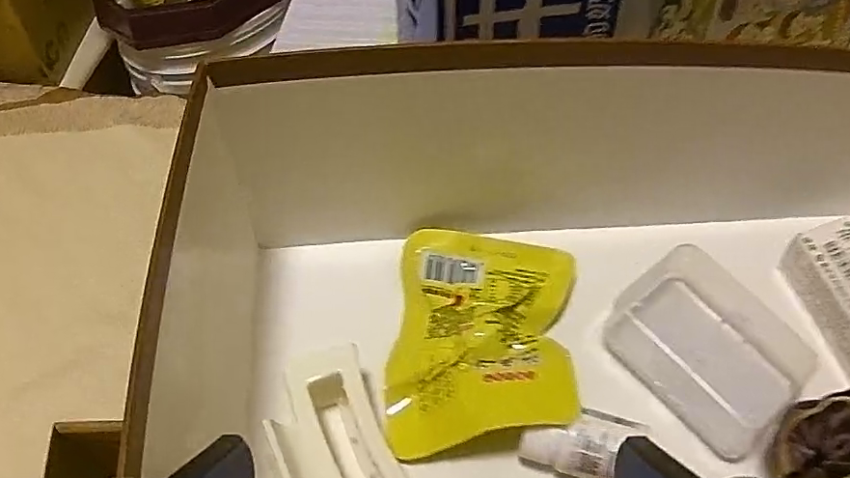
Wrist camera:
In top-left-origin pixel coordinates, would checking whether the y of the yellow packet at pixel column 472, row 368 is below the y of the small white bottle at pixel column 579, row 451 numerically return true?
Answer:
yes
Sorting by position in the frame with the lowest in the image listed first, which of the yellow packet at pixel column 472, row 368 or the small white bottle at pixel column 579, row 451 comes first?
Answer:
the small white bottle
